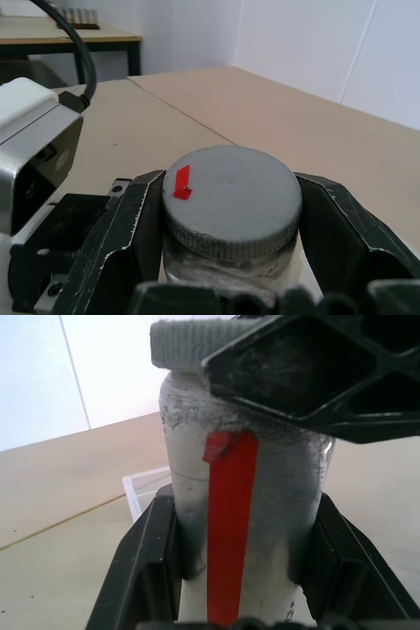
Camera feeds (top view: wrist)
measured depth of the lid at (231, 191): 8.3 cm
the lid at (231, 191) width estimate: 4.3 cm
